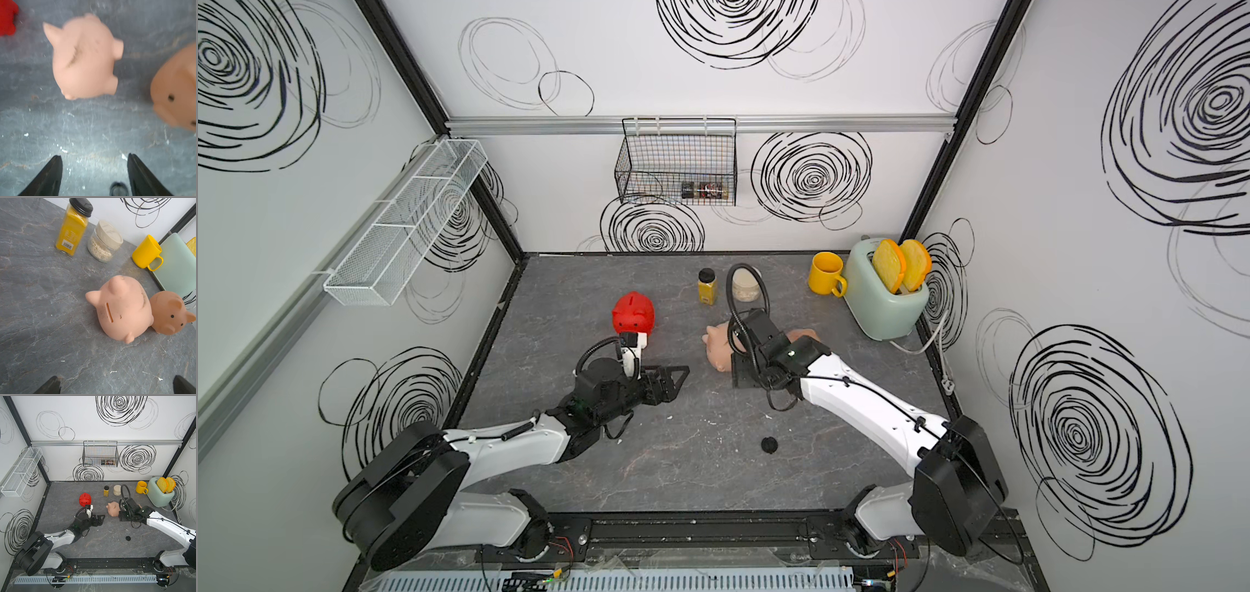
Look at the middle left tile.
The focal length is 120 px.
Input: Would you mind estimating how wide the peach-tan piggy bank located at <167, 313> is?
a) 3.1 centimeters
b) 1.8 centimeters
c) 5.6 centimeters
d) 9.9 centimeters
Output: d)
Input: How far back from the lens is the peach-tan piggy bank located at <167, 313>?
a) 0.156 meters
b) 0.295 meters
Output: b)
